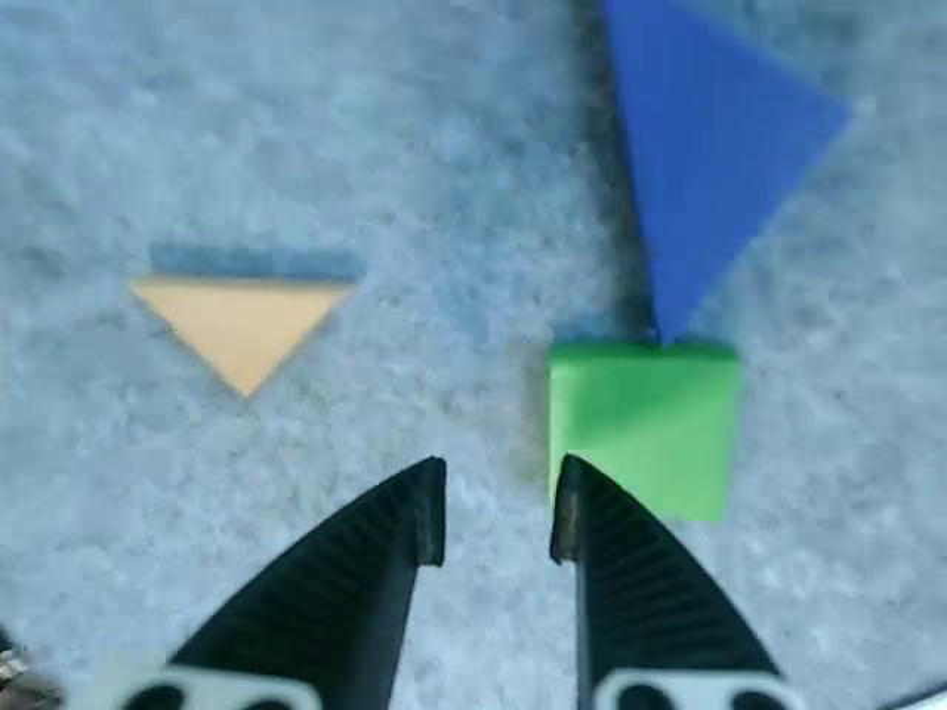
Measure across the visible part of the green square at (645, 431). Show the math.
True size ≈ 3.5 cm
Opposite edges: (550, 428), (735, 434)
Apparent size = √((735 - 550)² + (434 - 428)²) = 185 px
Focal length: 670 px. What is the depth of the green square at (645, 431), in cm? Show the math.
Depth = focal length × true size / apparent size = 670 × 3.5 / 185 = 12.7 cm
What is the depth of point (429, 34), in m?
0.12
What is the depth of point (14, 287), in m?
0.15
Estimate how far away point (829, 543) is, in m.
0.14
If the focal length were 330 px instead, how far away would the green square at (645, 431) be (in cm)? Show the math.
Depth = focal length × true size / apparent size = 330 × 3.5 / 185 = 6.2 cm
